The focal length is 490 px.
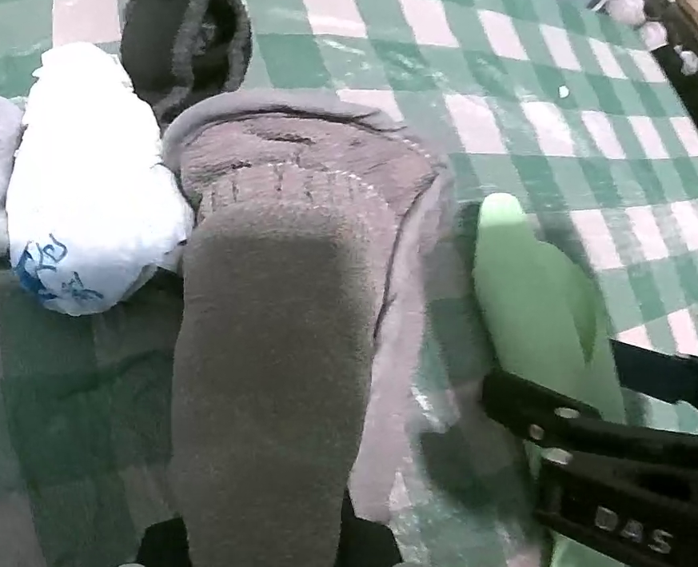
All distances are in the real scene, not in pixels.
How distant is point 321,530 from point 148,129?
0.115 meters

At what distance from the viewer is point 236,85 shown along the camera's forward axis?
0.165m

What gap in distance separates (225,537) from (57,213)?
0.091 m

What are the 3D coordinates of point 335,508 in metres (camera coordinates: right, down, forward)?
(-0.002, 0.041, 0.084)

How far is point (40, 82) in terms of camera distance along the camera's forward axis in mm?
121

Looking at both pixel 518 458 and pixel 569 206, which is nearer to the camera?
pixel 518 458

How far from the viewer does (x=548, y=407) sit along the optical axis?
0.145 meters

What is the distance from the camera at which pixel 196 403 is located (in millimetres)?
87

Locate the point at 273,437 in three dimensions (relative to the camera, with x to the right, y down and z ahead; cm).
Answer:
(-1.4, 2.8, 8.6)

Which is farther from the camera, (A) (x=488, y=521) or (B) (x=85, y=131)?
(A) (x=488, y=521)

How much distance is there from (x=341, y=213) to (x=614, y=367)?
0.142 meters

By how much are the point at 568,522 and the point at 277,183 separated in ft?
0.374

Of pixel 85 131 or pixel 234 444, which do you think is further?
pixel 85 131

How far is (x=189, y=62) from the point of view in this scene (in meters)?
0.149

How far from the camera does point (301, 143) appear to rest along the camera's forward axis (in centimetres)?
12.1

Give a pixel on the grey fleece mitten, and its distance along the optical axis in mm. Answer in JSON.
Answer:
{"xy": [274, 329], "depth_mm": 96}

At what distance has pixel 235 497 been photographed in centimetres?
7.9

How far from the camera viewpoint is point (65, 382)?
0.124 meters
